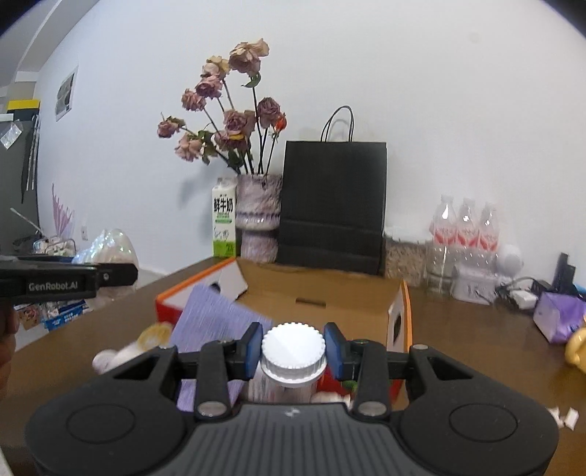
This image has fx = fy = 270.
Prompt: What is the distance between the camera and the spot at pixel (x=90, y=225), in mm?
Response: 1270 mm or so.

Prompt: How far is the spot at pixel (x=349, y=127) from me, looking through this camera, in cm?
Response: Approximately 66.2 cm.

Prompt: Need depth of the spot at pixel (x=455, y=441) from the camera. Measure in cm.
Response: The depth is 4.0 cm.

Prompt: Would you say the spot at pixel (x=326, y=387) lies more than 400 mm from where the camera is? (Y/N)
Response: N

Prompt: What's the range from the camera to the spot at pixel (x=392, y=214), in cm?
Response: Maybe 68.3 cm.

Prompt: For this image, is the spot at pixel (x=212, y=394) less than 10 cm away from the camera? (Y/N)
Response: Y

